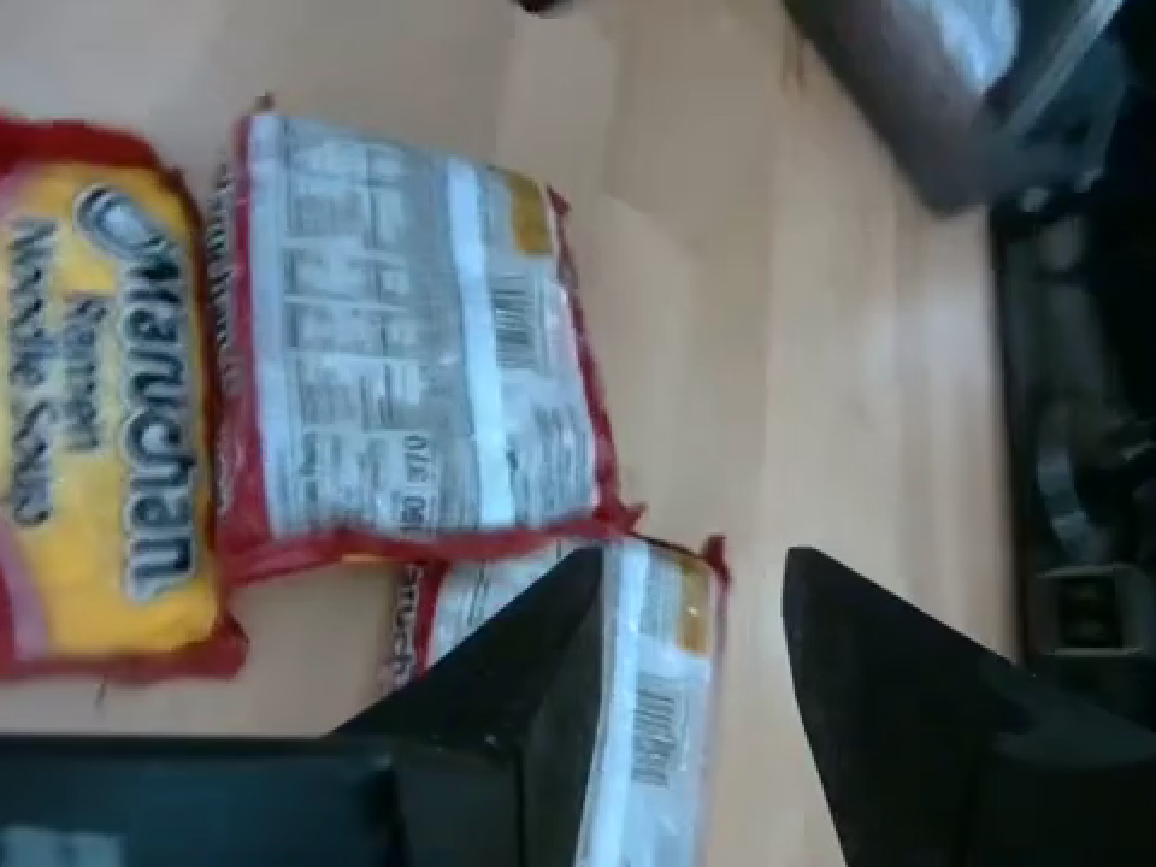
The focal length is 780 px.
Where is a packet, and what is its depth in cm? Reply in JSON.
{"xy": [30, 569], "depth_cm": 15.7}
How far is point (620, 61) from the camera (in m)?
0.340
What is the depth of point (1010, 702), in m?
0.064
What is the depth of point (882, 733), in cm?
7.4
